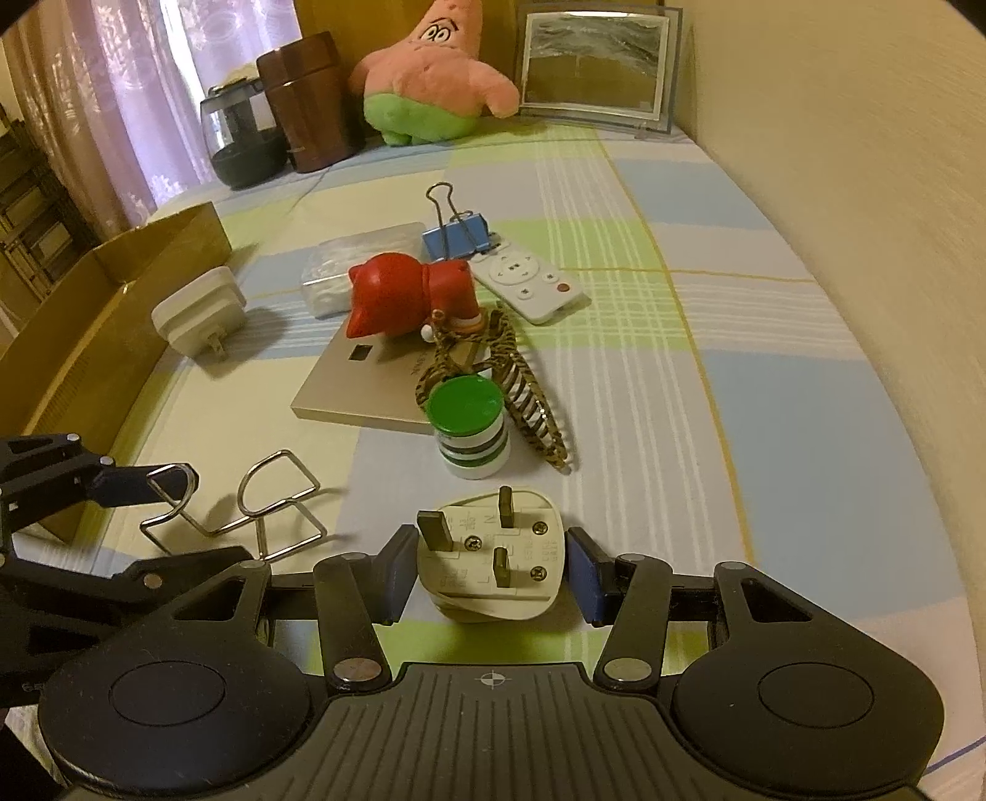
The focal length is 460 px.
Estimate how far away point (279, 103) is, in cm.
44.8
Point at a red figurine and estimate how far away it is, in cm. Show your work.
Location: (399, 290)
Edges: (352, 296), (475, 290)
Span in pixels = sqrt((475 - 352)^2 + (296 - 290)^2) = 123 px
Physical span: about 6.3 cm
Depth = focal length * physical span / span in pixels = 460 * 6.3 / 123 = 23.6 cm
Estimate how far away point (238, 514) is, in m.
0.199
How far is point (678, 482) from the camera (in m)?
0.181
